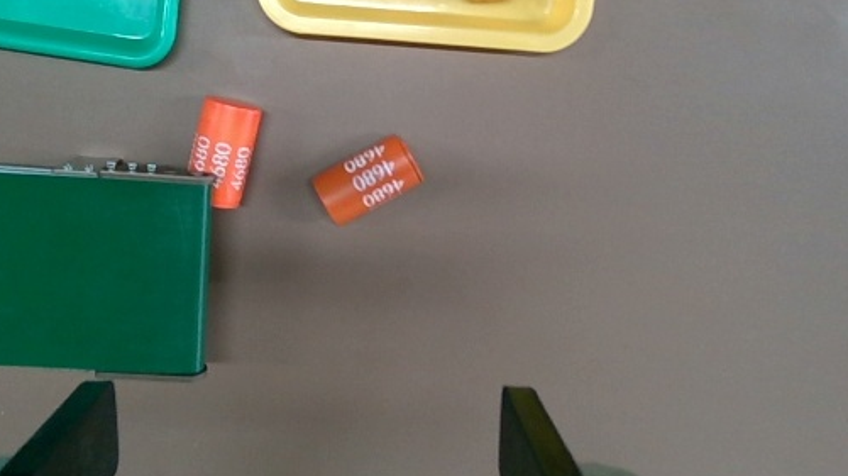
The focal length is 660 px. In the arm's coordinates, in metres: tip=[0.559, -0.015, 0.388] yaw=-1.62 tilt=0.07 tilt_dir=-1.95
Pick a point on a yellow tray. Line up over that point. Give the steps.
Yellow tray: at (320, 7)
Spot straight below the gripper: (311, 171)
Error right in the image ≈ 0.010 m
Error up in the image ≈ 0.134 m
Image right, in the arm's axes = (cos(yaw), sin(yaw)) = (cos(-1.62), sin(-1.62)) = (-0.049, -0.999)
Image up, in the arm's axes = (-sin(yaw), cos(yaw)) = (0.999, -0.049)
Move = error right × image right + error up × image up = 0.010 × (-0.049, -0.999) + 0.134 × (0.999, -0.049) = (0.133, -0.017) m
New position = tip + move = (0.559, -0.015) + (0.133, -0.017) = (0.692, -0.032) m
Length of the move = √(0.133² + (-0.017)²) = 0.134 m
Lined up before the move (within 0.02 m)? 0.134 ≥ 0.02, so no
